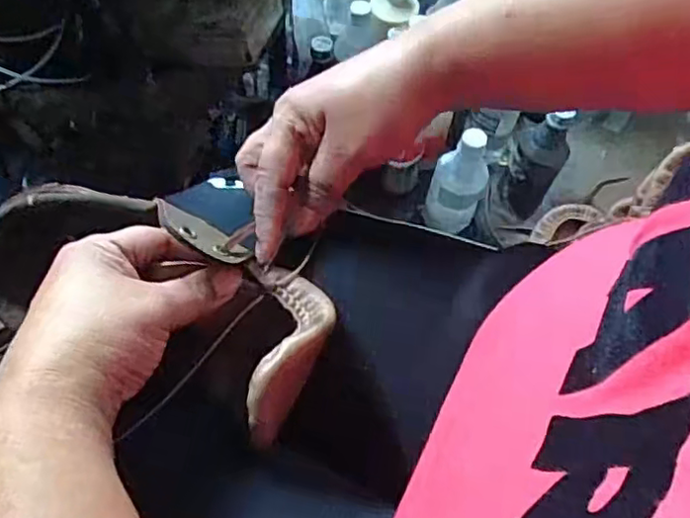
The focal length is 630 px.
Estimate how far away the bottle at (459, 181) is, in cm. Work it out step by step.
Opposite edges: (476, 128), (443, 231)
True size ≈ 14.4 cm
Size in pixels = √((476 - 443)² + (231 - 128)²) = 108 px
Distance from the camera = focal length × true size / size in pixels = 630 × 14.4 / 108 = 84.0 cm
